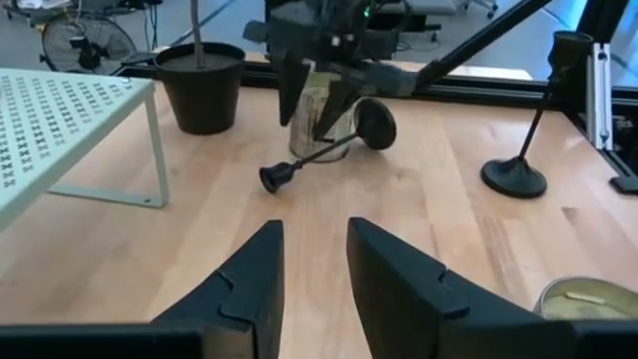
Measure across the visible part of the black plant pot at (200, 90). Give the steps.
True size ≈ 9.4 cm
Opposite edges: (165, 88), (238, 88)
Size in pixels = 238 - 165 = 73 px
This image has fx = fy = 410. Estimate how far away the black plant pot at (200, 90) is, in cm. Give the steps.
Distance from the camera = focal length × true size / size in pixels = 410 × 9.4 / 73 = 52.8 cm
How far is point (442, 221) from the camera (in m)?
0.41
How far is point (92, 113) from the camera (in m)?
0.31
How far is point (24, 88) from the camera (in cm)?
35.4
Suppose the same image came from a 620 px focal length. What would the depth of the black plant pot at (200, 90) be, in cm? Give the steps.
Distance from the camera = focal length × true size / size in pixels = 620 × 9.4 / 73 = 79.8 cm
